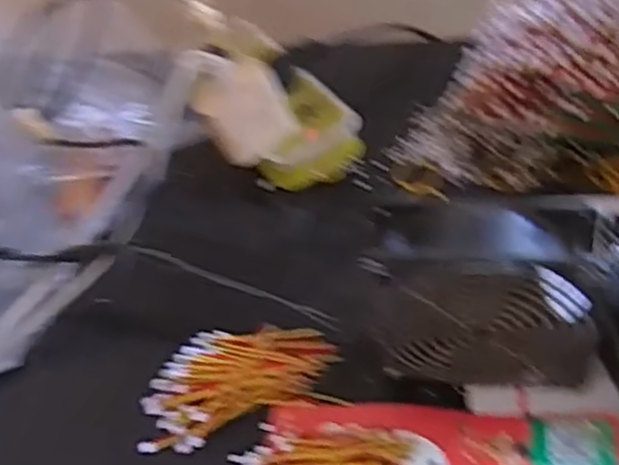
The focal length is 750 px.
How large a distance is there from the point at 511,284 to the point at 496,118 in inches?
9.61

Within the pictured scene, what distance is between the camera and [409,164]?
57.1 cm

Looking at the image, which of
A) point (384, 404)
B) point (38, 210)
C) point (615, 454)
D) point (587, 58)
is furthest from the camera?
point (38, 210)

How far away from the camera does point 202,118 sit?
0.523 m

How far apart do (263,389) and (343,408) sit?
0.163ft

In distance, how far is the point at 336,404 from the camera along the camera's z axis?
44.7cm

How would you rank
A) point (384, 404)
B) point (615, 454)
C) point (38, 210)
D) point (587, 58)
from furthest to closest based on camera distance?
point (38, 210) → point (587, 58) → point (384, 404) → point (615, 454)

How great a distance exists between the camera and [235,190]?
0.563 metres

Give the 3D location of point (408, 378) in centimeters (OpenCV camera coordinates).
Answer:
(6.1, 8.8, 45.0)

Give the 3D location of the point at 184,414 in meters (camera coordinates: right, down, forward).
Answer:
(-0.073, 0.107, 0.455)

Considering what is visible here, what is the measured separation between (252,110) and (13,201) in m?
0.194

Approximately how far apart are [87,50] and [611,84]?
38.8 cm

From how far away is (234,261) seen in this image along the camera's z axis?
1.741 feet

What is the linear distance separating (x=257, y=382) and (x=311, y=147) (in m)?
0.192

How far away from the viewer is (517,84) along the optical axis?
560 mm

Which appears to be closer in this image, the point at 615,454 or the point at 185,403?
the point at 615,454

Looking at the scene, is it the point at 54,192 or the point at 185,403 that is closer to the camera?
the point at 185,403

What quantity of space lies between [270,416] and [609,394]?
0.648ft

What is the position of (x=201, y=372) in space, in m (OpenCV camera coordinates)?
(-0.065, 0.085, 0.470)

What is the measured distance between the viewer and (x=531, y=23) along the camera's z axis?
1.774 ft

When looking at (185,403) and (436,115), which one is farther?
(436,115)

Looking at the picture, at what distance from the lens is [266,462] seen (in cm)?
42.4

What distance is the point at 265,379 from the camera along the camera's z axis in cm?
45.9
